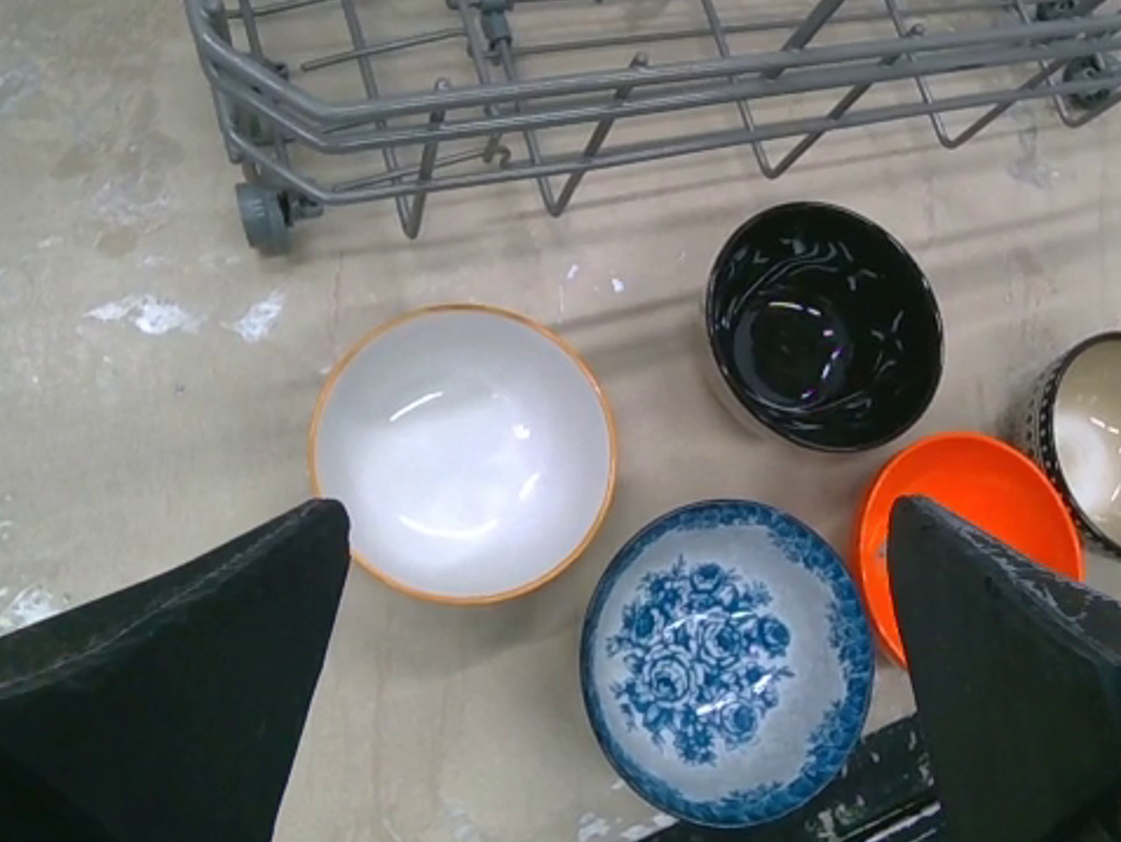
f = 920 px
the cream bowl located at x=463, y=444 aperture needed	4.4 in
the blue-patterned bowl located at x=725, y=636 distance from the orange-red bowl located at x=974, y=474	5.4 in
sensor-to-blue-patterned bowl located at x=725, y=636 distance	15.4 in
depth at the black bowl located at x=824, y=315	17.3 in
